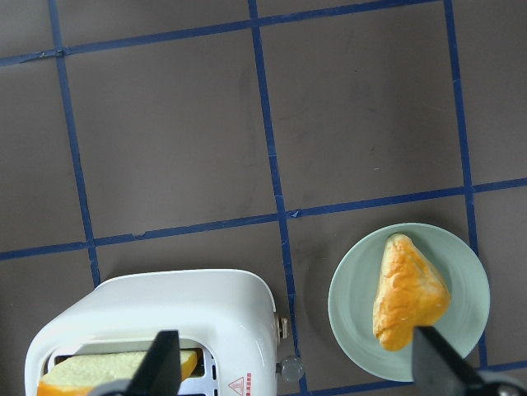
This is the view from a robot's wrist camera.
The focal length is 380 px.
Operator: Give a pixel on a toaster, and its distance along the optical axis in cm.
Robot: 164,308, 35 cm
